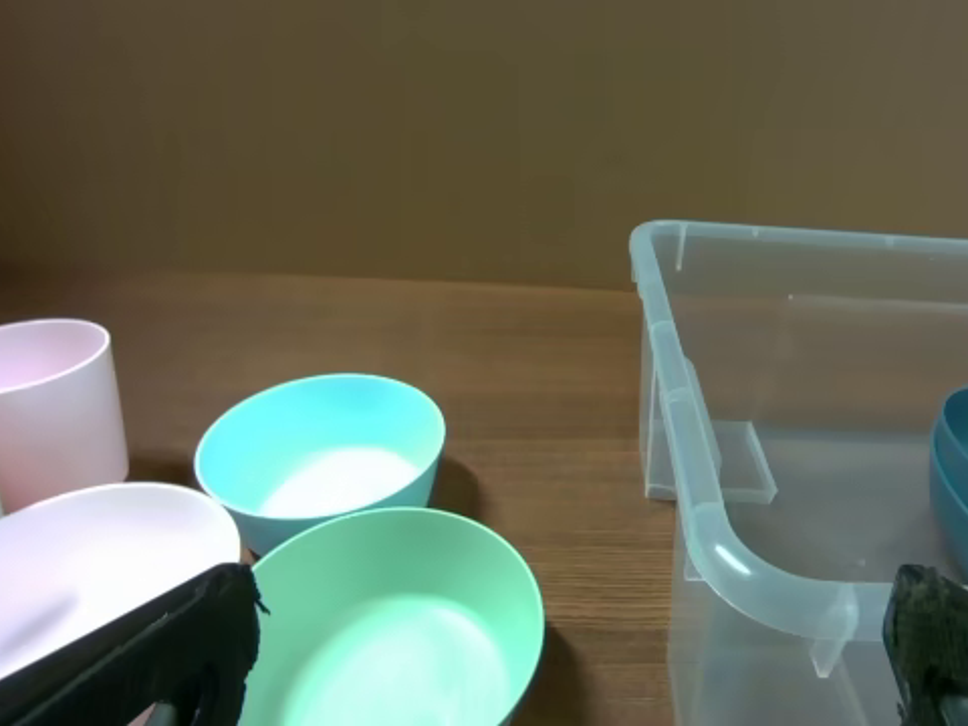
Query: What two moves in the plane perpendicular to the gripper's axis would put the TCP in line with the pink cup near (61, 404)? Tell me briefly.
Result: Go 23.9 cm left and 7.7 cm down.
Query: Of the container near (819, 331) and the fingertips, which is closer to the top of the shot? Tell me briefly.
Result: The container near (819, 331) is nearer the top of the shot than the fingertips.
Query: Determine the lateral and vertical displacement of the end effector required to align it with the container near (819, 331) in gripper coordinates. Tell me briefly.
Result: Shift 14.7 cm right and 8.4 cm down.
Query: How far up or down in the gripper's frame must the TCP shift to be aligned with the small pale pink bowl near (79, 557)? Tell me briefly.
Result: It's 13.0 cm down in the gripper's frame.
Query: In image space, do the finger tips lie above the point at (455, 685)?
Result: Yes.
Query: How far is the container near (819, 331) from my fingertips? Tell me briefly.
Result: Estimated at 33.8 cm.
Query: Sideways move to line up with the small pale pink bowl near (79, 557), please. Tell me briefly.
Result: Best guess: 21.8 cm left.
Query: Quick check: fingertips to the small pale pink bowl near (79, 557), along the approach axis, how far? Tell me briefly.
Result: Estimated 14.7 cm.
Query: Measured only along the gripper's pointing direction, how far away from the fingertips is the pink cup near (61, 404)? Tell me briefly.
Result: About 19.1 cm along the axis.
